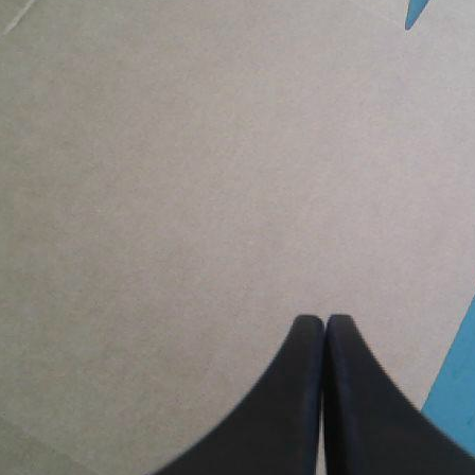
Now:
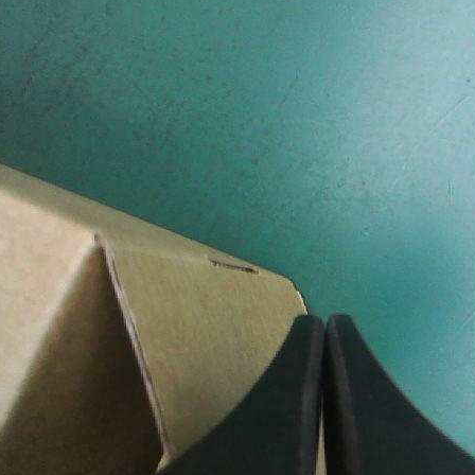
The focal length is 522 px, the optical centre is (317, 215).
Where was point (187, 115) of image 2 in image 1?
out of view
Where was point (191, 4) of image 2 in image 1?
out of view
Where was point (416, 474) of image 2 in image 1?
on the gripper
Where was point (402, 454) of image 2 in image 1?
on the gripper
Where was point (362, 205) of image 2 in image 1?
out of view
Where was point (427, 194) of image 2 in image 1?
out of view
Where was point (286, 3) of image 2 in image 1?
out of view
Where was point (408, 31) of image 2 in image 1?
out of view
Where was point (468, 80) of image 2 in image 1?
out of view
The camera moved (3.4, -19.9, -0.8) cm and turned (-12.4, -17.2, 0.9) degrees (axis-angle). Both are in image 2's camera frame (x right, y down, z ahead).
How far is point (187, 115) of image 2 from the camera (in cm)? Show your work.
Match in image 1: out of view, so can't triangulate
Depth by eye ≈ 29.1 cm
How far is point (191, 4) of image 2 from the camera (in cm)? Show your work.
Match in image 1: out of view, so can't triangulate
Depth by eye ≈ 29.1 cm
